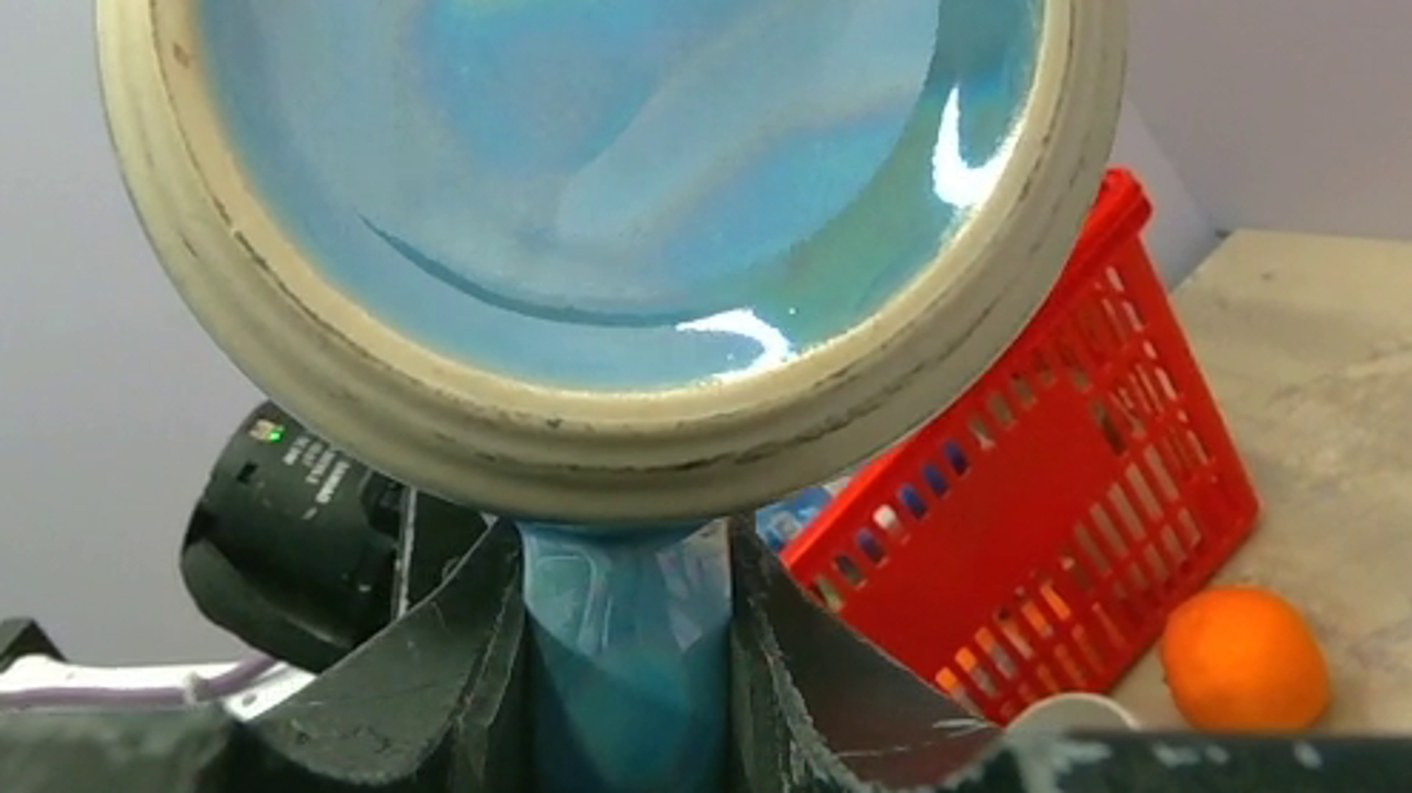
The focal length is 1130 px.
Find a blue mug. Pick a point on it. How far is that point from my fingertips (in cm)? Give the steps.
Where the fingertips would meet: at (631, 526), depth ≈ 14.9 cm
Blue mug: at (614, 72), depth ≈ 8.3 cm
Ahead = object depth - fingertip depth = 8.3 - 14.9 = -6.6 cm
Right of the fingertips ≈ -0.1 cm
Down from the fingertips ≈ -4.1 cm
Total distance = √(ahead² + right² + down²) = √((-6.6)² + (-0.1)² + (-4.1)²) = 7.8 cm
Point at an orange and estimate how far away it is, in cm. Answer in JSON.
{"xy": [1242, 657], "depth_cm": 52.4}
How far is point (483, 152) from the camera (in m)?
0.082
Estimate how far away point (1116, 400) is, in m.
0.590
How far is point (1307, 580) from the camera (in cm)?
60.9
